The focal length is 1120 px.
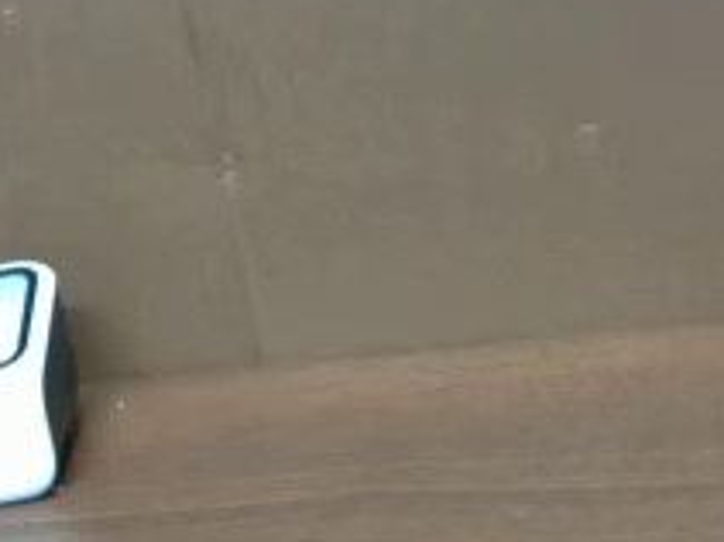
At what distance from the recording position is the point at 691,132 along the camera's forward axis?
0.593 m

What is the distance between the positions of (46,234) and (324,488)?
9.98 inches

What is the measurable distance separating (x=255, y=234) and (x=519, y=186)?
0.149 meters

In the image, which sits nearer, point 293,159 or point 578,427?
point 578,427

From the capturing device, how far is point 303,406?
0.602 metres

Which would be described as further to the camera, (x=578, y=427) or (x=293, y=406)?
(x=293, y=406)

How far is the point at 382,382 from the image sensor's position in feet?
2.020

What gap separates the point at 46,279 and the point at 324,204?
15.8cm

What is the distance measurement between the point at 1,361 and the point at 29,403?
3.1 centimetres

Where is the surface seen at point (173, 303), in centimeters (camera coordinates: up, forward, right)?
(-2.0, 66.0, -11.3)

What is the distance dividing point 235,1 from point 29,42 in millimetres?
119

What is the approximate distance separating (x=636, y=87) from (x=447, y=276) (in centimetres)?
14.0

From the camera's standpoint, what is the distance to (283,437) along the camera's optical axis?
569mm

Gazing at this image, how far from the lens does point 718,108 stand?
58.7cm

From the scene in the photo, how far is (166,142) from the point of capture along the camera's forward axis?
0.627m

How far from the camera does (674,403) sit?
54.4 centimetres

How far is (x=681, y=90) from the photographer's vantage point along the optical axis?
0.587 metres

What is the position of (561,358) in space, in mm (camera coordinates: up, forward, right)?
(-49, 610, 107)

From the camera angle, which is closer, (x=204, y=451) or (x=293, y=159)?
(x=204, y=451)

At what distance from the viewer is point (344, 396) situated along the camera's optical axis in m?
0.603

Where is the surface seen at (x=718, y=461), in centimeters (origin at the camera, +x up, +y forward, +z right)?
(-8.3, 48.6, 15.4)
